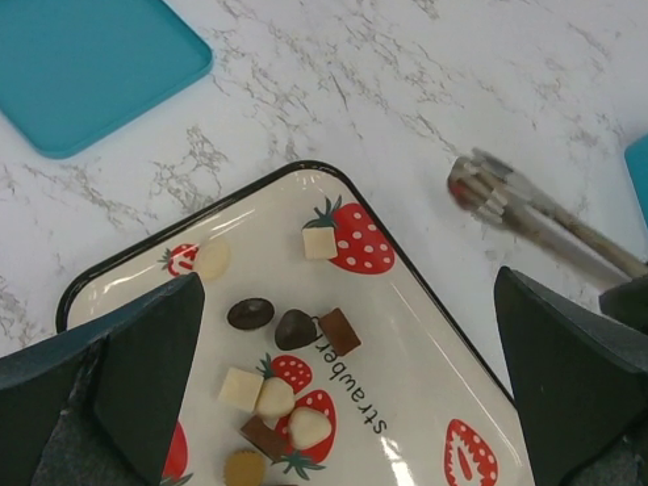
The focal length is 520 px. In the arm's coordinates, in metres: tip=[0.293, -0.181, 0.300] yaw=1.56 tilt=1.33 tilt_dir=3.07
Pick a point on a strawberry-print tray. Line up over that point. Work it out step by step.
Strawberry-print tray: pixel (425, 448)
Where the gripper would land: (273, 398)
Offset right in the picture ~ 0.124 m
Offset up in the picture ~ -0.035 m
Picture right, in the arm's axes = (cos(yaw), sin(yaw)) = (cos(1.56), sin(1.56)) = (0.011, 1.000)
Picture up, in the arm's axes = (-sin(yaw), cos(yaw)) = (-1.000, 0.011)
Move = offset right * picture right + offset up * picture up = 0.124 * (0.011, 1.000) + (-0.035) * (-1.000, 0.011) = (0.036, 0.124) m
New position = tip + move = (0.293, -0.181) + (0.036, 0.124) = (0.329, -0.057) m
Length of the move = sqrt(0.036**2 + 0.124**2) = 0.129 m
Lined up before the move (within 0.02 m)? 0.129 >= 0.02, so no
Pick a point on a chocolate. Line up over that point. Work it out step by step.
Chocolate: pixel (342, 338)
Where the gripper would land: (273, 398)
Offset right in the picture ~ 0.053 m
Offset up in the picture ~ 0.047 m
Picture right, in the arm's axes = (cos(yaw), sin(yaw)) = (cos(1.56), sin(1.56)) = (0.011, 1.000)
Picture up, in the arm's axes = (-sin(yaw), cos(yaw)) = (-1.000, 0.011)
Move = offset right * picture right + offset up * picture up = 0.053 * (0.011, 1.000) + 0.047 * (-1.000, 0.011) = (-0.046, 0.054) m
New position = tip + move = (0.293, -0.181) + (-0.046, 0.054) = (0.247, -0.127) m
Length of the move = sqrt((-0.046)**2 + 0.054**2) = 0.071 m
Lined up before the move (within 0.02 m)? 0.071 >= 0.02, so no
